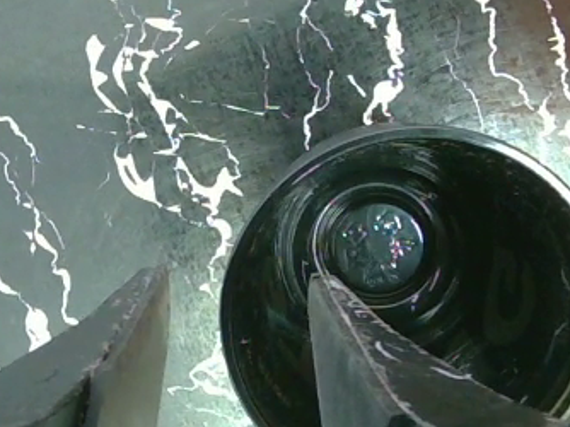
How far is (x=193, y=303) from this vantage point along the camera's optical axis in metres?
0.308

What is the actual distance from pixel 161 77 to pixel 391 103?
10.2cm

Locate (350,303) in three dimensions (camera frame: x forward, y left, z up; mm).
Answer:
(122, -12, -16)

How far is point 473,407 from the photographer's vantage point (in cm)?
7.6

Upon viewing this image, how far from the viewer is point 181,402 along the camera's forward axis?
0.315 metres

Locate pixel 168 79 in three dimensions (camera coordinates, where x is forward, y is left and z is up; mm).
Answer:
(294, 52, 60)

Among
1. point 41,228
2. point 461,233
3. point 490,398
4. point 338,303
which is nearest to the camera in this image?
point 490,398

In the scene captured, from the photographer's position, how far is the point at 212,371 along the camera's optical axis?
1.022 ft

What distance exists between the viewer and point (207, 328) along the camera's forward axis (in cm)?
30.9

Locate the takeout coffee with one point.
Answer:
(471, 279)

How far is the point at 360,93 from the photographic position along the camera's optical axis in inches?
11.37

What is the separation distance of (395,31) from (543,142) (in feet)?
0.258

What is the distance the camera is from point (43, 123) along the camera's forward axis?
30.0 cm

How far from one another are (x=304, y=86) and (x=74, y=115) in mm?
106

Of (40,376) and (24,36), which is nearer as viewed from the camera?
(40,376)

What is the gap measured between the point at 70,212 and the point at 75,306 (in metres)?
0.045

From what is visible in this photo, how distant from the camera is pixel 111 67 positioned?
29.4 cm

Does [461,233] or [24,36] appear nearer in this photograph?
[461,233]
